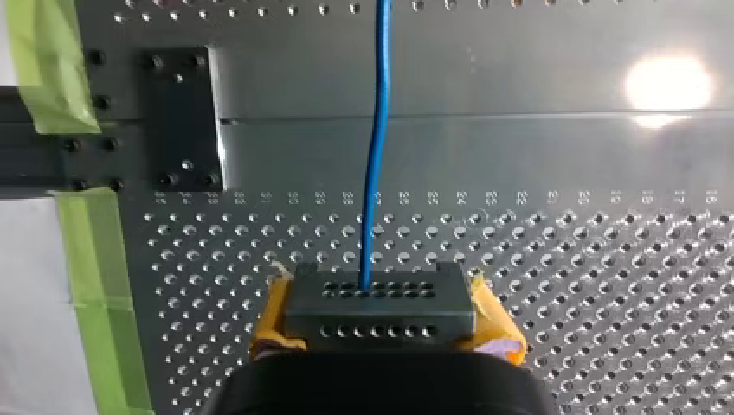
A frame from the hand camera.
Query: Okay, the spot at pixel (47, 33) versus the spot at pixel (144, 319): which one's closer to the camera?
Result: the spot at pixel (47, 33)
Query: If I'm looking through this camera, how far away is the spot at pixel (650, 319)? Roughly is fine.
Result: 37 centimetres
Query: Please determine how far apart the spot at pixel (650, 319) and the spot at pixel (331, 239) are. Roughly is fine.
Result: 23 centimetres
Query: Which one's nearer, the spot at pixel (331, 239) or the spot at pixel (45, 384)?
Result: the spot at pixel (331, 239)
Query: As seen in the photo, which lies farther from the camera: the spot at pixel (182, 319) or the spot at pixel (549, 197)?
Result: the spot at pixel (182, 319)
Query: distance from the spot at pixel (144, 319) to the spot at pixel (549, 197)? Roughly is fine.
Result: 32 centimetres
